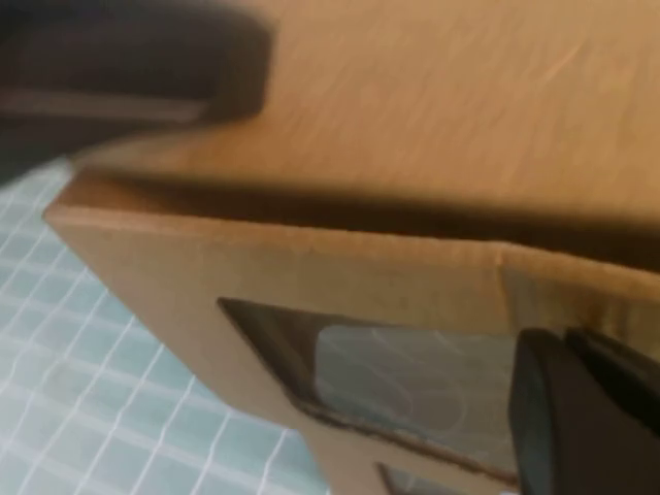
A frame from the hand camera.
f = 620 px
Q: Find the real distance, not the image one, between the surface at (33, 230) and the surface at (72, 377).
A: 0.252 m
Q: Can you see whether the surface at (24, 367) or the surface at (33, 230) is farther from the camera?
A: the surface at (33, 230)
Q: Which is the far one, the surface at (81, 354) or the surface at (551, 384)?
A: the surface at (81, 354)
